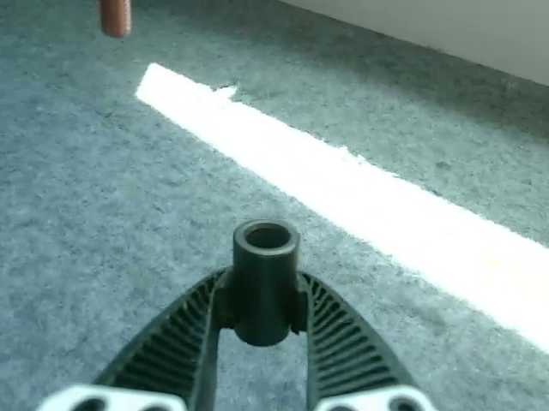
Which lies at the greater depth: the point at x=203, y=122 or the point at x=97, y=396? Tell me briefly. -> The point at x=203, y=122 is farther.
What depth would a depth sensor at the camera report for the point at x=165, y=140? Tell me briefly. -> Looks like 31 cm.
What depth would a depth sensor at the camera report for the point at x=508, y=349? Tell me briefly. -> I'd say 20 cm.
